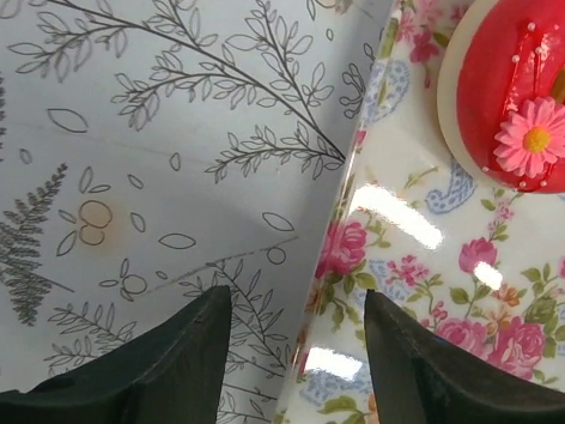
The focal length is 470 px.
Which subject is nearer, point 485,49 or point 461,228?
point 485,49

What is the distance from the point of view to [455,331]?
0.173 meters

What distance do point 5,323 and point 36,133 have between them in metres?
0.057

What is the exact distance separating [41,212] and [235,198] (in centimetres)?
5.5

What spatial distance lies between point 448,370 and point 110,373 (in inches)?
2.30

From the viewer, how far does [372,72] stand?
145 millimetres

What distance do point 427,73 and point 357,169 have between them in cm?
3.8

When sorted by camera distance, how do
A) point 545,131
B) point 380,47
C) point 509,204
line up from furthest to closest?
point 509,204, point 380,47, point 545,131

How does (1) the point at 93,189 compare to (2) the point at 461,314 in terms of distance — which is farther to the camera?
(2) the point at 461,314

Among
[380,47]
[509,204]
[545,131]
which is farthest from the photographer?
[509,204]

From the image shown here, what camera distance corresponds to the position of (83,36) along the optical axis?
12.9 cm

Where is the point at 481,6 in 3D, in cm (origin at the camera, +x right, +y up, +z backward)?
(5.5, 5.6, -13.0)

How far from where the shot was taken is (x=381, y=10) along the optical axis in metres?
0.145

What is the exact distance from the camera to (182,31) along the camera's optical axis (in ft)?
0.439

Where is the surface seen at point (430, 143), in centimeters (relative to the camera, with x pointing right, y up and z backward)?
(4.9, 2.3, -15.5)

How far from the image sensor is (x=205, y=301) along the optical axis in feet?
0.416

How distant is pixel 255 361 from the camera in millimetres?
160

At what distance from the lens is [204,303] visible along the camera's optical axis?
0.411 feet

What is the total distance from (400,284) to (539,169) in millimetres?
60

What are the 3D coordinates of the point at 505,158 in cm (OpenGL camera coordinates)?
(6.1, 1.4, -12.6)

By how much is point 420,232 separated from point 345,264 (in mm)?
29

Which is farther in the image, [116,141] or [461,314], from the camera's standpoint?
[461,314]

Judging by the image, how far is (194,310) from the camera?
0.386ft
